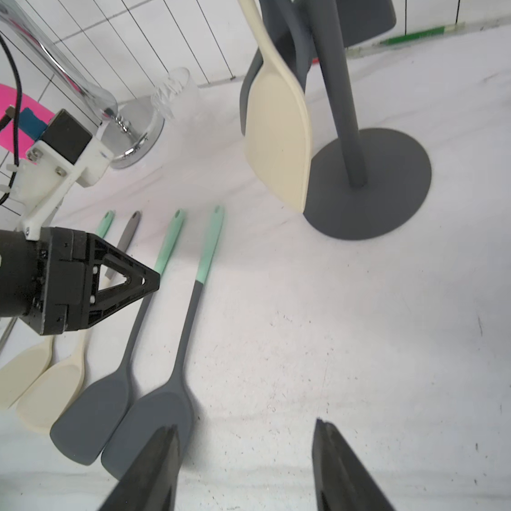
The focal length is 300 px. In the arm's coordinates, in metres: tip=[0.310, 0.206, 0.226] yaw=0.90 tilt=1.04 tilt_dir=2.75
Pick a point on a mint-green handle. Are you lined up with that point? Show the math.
Mint-green handle: at (216, 219)
Going straight down, the gripper lands at: (345, 448)
Offset right in the image ~ -0.132 m
Offset up in the image ~ 0.259 m
Image right, in the arm's axes = (cos(yaw), sin(yaw)) = (cos(0.90), sin(0.90)) = (0.622, 0.783)
Image up, in the arm's axes = (-sin(yaw), cos(yaw)) = (-0.783, 0.622)
Move = offset right * image right + offset up * image up = -0.132 * (0.622, 0.783) + 0.259 * (-0.783, 0.622) = (-0.285, 0.058) m
Goal = tip + move = (0.310, 0.206) + (-0.285, 0.058) = (0.025, 0.264) m
Distance to move = sqrt((-0.285)**2 + 0.058**2) = 0.291 m
Lined up (within 0.02 m)? 0.291 >= 0.02, so no
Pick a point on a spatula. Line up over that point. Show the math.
Spatula: at (165, 408)
Going straight down, the gripper lands at: (345, 448)
Offset right in the image ~ -0.183 m
Offset up in the image ~ 0.036 m
Image right, in the arm's axes = (cos(yaw), sin(yaw)) = (cos(0.90), sin(0.90)) = (0.622, 0.783)
Image up, in the arm's axes = (-sin(yaw), cos(yaw)) = (-0.783, 0.622)
Move = offset right * image right + offset up * image up = -0.183 * (0.622, 0.783) + 0.036 * (-0.783, 0.622) = (-0.142, -0.121) m
Goal = tip + move = (0.310, 0.206) + (-0.142, -0.121) = (0.168, 0.085) m
Distance to move = sqrt((-0.142)**2 + (-0.121)**2) = 0.187 m
Lined up before moving (within 0.02 m)? 0.187 >= 0.02, so no
